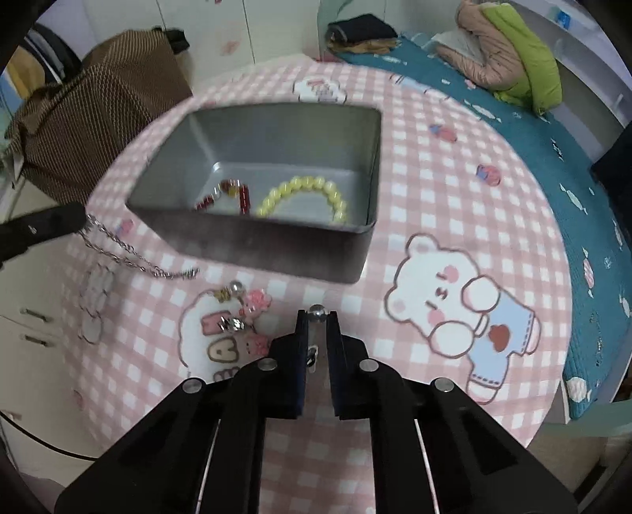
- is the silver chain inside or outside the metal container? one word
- outside
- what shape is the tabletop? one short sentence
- The tabletop is round.
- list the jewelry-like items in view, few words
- yellow bead bracelet, red beaded piece, silver chain, pink flower charm piece
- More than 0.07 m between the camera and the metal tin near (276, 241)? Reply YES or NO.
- YES
